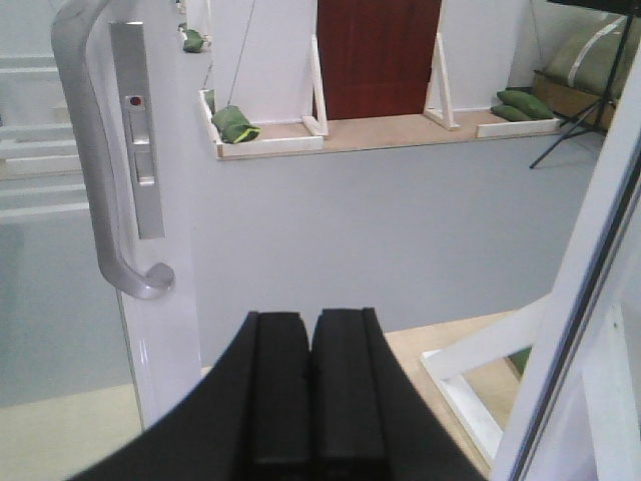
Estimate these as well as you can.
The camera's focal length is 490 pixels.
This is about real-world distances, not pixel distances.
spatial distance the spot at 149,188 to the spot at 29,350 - 128.8cm
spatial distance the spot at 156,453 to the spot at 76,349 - 160.9cm
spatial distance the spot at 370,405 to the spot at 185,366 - 57.3cm
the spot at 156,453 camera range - 6.9cm
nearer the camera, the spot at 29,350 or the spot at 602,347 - the spot at 602,347
